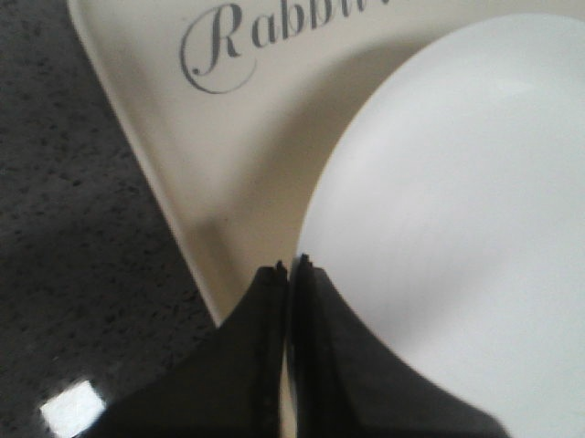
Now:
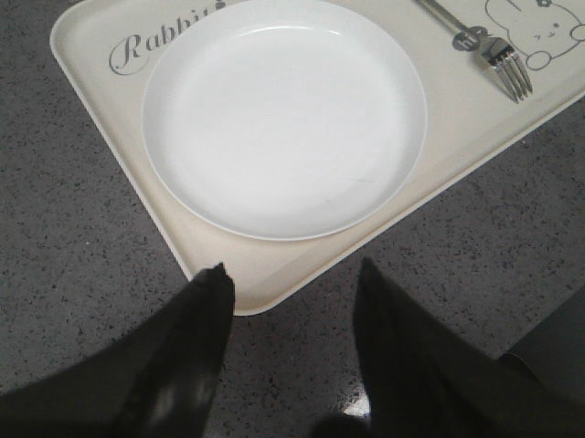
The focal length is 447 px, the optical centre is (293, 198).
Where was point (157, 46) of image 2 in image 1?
[272, 42]
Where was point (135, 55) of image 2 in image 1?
[231, 51]
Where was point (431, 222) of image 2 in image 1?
out of view
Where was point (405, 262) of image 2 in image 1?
out of view
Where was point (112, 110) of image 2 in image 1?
[187, 168]
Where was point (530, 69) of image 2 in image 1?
out of view
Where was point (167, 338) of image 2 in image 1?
on the gripper
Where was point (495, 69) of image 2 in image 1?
out of view
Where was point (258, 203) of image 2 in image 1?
hidden
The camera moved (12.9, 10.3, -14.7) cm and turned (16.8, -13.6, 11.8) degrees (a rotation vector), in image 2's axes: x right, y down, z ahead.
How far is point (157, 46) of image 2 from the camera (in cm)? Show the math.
In image 1: (272, 42)
Lens distortion: small
Corrected for the turn = (272, 42) rotated by (-16.8, 13.6, -11.8) degrees = (360, 174)
Disparity in x = 360 − 157 = 203 px
Pixels from centre = 360 − 293 = 67 px
Depth = (focal length × move right − pixels from centre × move ahead) / disparity = (447 × 12.9 − 67 × (-14.7)) / 203 = (5766.3 − (-984.9)) / 203 = 6751.2 / 203 = 33.3 cm
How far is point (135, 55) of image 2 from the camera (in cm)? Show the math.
In image 1: (231, 51)
Lens distortion: small
Corrected for the turn = (231, 51) rotated by (-16.8, 13.6, -11.8) degrees = (324, 191)
Disparity in x = 324 − 135 = 189 px
Pixels from centre = 324 − 293 = 31 px
Depth = (focal length × move right − pixels from centre × move ahead) / disparity = (447 × 12.9 − 31 × (-14.7)) / 189 = (5766.3 − (-455.7)) / 189 = 6222 / 189 = 32.9 cm
